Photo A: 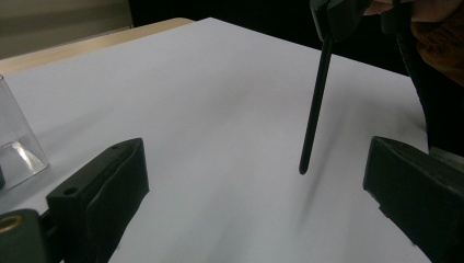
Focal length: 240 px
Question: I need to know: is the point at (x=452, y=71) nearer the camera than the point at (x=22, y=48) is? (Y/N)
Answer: Y

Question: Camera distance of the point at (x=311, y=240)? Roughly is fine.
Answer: 184 mm

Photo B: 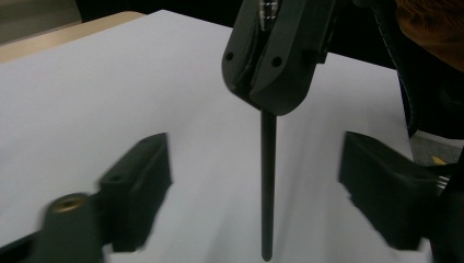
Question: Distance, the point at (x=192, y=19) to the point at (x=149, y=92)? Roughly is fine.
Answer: 293 mm

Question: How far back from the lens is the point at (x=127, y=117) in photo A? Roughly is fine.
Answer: 270 mm

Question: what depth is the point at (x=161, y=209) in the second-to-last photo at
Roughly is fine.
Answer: 189 mm

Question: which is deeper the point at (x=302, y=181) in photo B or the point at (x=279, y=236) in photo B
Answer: The point at (x=302, y=181) in photo B

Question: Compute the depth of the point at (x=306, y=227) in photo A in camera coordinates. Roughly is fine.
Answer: 192 mm

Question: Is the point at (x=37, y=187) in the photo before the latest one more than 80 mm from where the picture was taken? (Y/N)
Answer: Y

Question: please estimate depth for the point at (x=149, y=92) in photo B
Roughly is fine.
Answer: 291 mm

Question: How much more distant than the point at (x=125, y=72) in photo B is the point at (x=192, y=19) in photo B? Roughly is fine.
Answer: 191 mm

